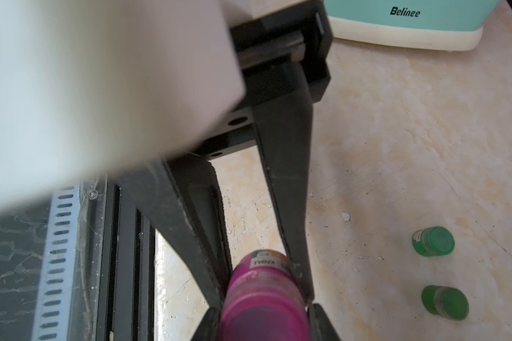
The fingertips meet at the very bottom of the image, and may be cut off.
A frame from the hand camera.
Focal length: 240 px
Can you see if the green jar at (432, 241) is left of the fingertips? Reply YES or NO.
NO.

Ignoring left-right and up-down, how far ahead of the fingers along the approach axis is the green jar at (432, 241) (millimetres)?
Looks like 179 millimetres.

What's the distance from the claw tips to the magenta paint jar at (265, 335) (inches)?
About 0.4 inches straight-line.

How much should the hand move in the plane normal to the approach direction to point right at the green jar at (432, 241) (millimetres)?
Go 212 millimetres right and 109 millimetres down.

